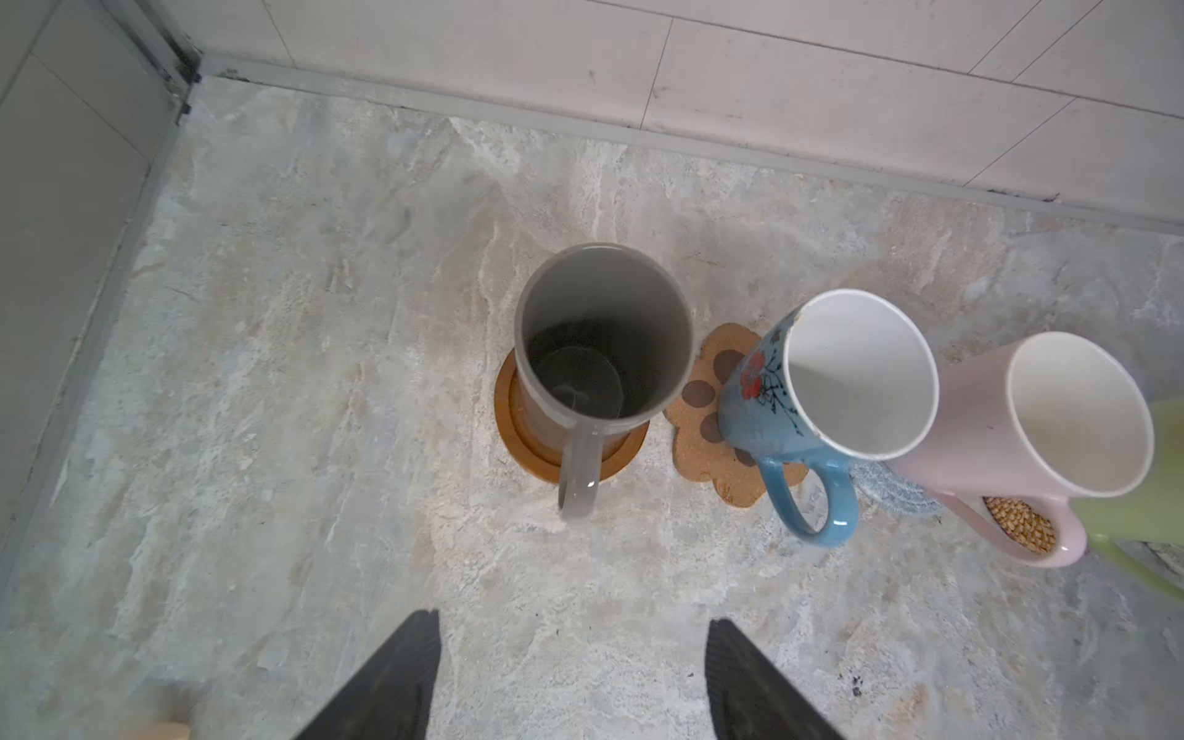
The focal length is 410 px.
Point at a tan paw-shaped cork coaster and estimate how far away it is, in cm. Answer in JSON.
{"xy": [700, 443], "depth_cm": 29.6}
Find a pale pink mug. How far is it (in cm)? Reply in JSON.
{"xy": [978, 411], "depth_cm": 23.4}
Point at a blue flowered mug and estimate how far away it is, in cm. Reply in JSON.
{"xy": [763, 411], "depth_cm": 22.6}
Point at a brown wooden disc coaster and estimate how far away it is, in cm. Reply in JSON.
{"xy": [506, 411], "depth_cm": 28.0}
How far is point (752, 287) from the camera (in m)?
0.340
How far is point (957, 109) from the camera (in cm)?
35.3
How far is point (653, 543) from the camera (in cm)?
28.1
